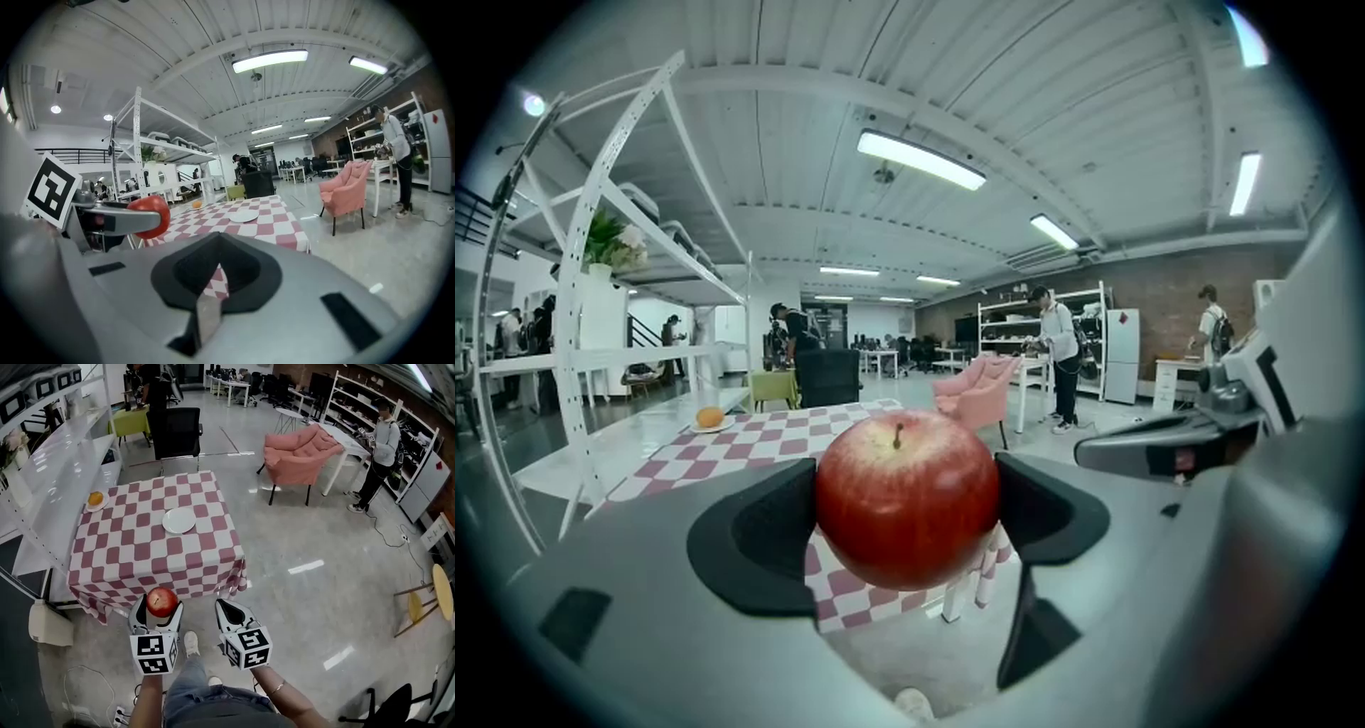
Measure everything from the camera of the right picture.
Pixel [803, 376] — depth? 1.53 metres.
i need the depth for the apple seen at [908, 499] 0.08 metres.
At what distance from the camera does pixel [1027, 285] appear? 4.67 metres.
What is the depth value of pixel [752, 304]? 4.10 metres.
